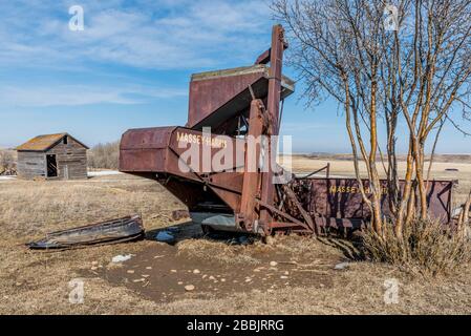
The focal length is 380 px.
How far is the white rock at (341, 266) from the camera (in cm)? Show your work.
Edge pixels: (333, 267), (349, 264)
Physical size ≈ 24.7 cm
Size in the image = sqrt((349 - 333)^2 + (267 - 264)^2) = 16 px
Depth = focal length * physical size / size in the image = 380 * 24.7 / 16 = 586.6 cm
